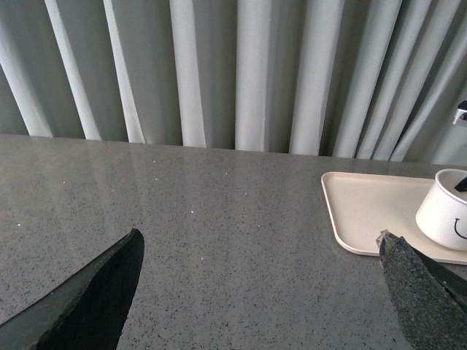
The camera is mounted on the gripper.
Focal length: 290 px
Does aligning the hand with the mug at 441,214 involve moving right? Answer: yep
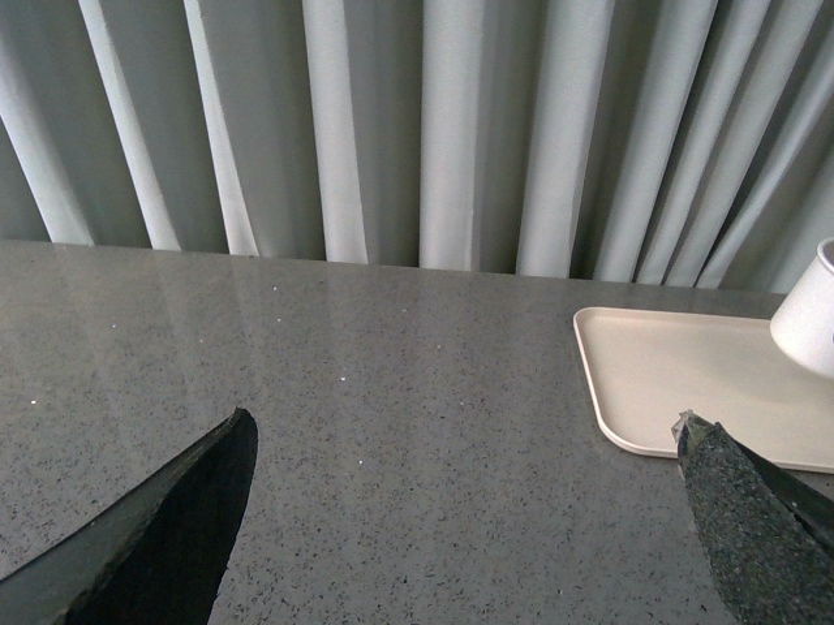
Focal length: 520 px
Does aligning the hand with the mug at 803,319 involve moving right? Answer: yep
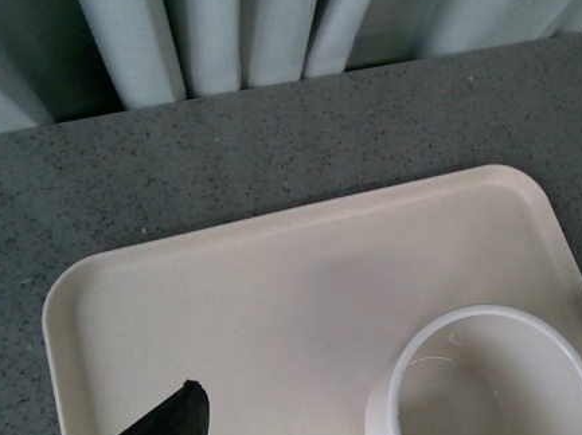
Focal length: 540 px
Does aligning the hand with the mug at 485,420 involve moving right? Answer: yep
